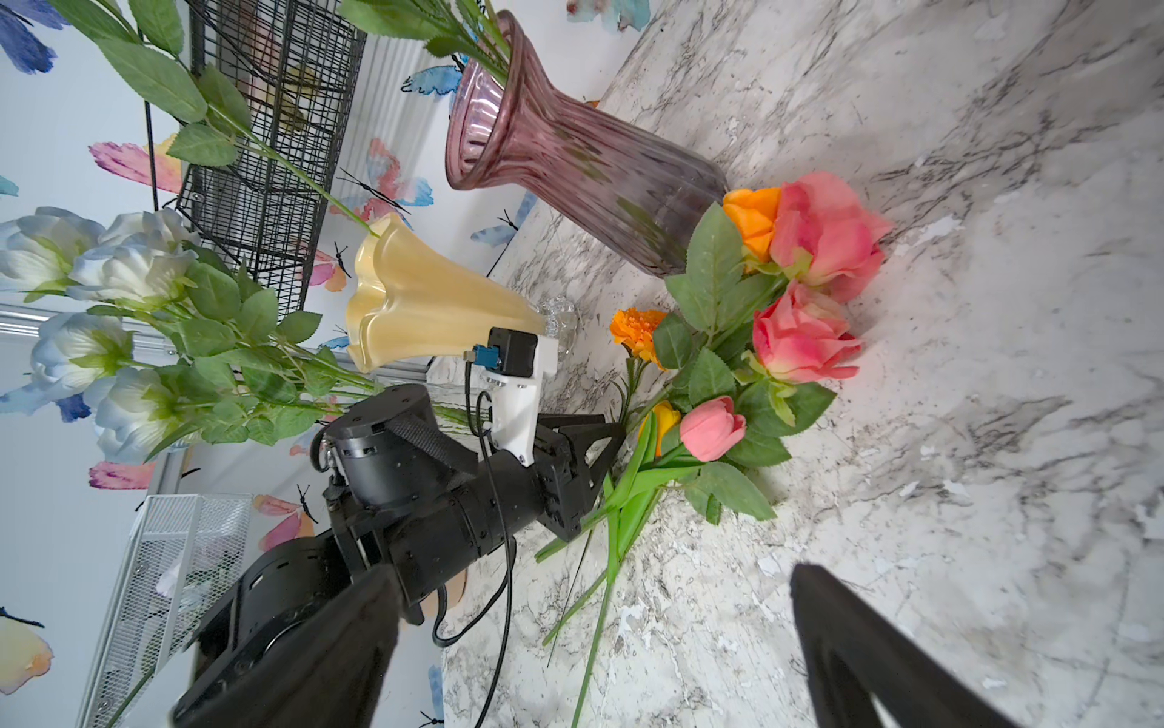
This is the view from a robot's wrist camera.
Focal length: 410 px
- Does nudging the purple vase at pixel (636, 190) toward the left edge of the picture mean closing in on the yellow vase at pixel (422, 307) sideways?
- Yes
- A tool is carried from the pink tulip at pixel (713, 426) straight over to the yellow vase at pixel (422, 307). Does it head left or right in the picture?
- Left
